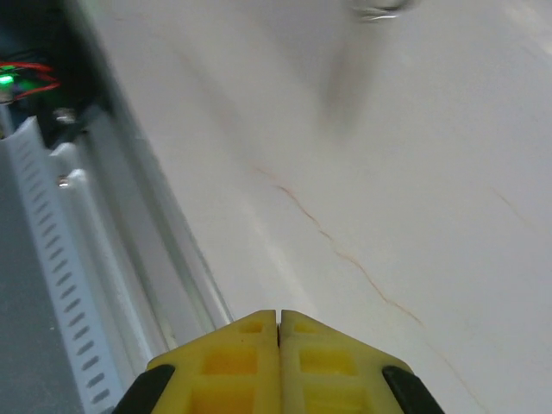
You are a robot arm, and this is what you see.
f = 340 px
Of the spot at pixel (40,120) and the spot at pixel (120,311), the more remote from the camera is the spot at pixel (40,120).
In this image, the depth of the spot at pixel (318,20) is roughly 0.192 m.
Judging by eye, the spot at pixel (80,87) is 0.265 m from the camera.
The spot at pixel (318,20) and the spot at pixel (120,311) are 0.219 m apart.
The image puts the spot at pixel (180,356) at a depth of 0.067 m.
